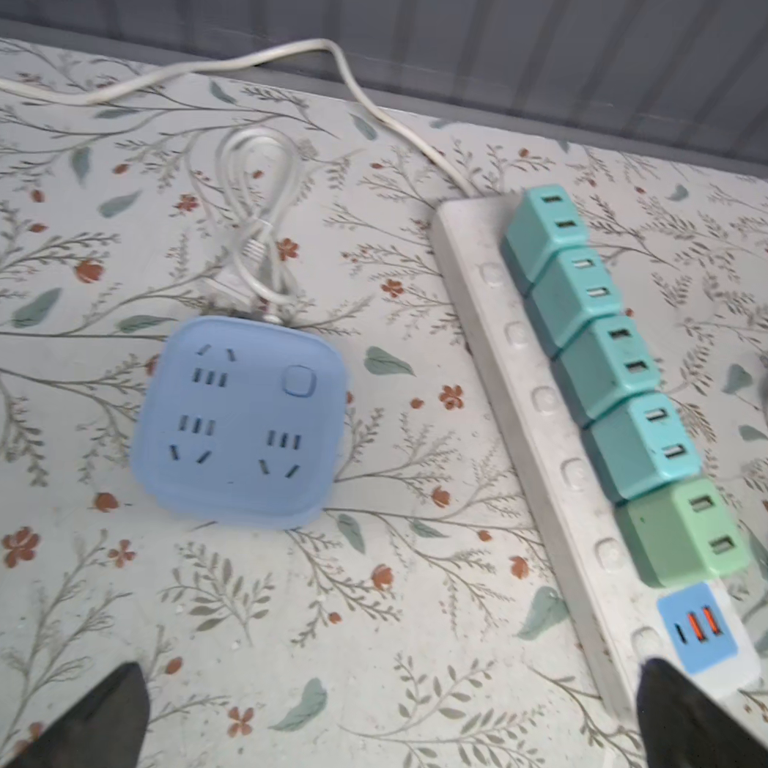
Input: If you stuck a marker halfway between the white power strip seen at column 547, row 439 and the light blue square socket cube seen at column 239, row 421, which side of the marker would the white power strip seen at column 547, row 439 be on, right or left?
Output: right
Input: If we want the light blue square socket cube seen at column 239, row 421 and the white power strip seen at column 547, row 439 less likely to touch, which way should the light blue square socket cube seen at column 239, row 421 be nudged sideways in the picture, left or right?
Output: left
